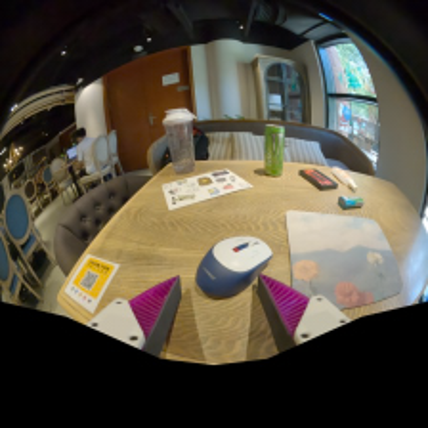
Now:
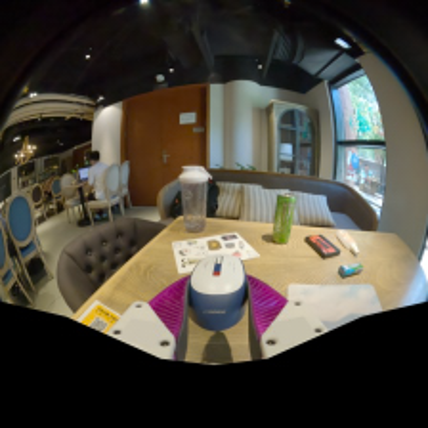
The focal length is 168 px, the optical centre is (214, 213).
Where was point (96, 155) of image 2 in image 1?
[82, 132]
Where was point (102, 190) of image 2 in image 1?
[92, 163]
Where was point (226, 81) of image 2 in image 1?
[207, 41]
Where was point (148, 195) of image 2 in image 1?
[138, 159]
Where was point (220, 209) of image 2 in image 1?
[211, 157]
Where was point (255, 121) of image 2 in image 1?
[240, 75]
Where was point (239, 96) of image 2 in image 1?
[222, 53]
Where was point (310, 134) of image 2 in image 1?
[299, 87]
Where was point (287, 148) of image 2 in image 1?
[276, 98]
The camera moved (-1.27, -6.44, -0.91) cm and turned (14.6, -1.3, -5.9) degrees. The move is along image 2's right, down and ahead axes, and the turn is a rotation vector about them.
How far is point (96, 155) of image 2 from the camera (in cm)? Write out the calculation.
Match in image 1: (82, 132)
Lens distortion: too large to triangulate
Depth ≈ 208.3 cm
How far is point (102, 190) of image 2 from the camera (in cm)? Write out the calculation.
Match in image 1: (92, 163)
Lens distortion: too large to triangulate
Depth ≈ 222.6 cm
